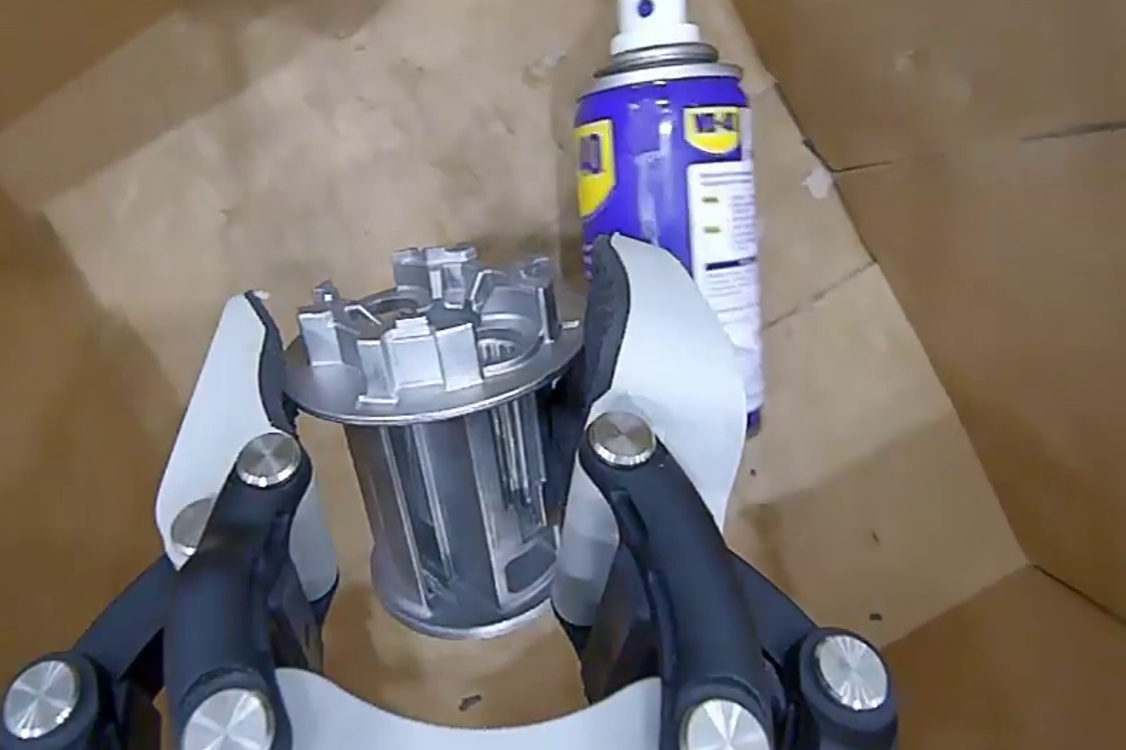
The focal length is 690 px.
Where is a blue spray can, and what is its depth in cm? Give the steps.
Pixel: (685, 172)
Edges: (579, 212), (756, 204)
Size in pixels = sqrt((756 - 579)^2 + (212 - 204)^2) = 177 px
Real size: about 4.5 cm
Depth = focal length * real size / size in pixels = 690 * 4.5 / 177 = 17.5 cm
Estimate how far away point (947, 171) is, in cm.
15.2
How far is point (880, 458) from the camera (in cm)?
21.4
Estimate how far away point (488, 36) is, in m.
0.205
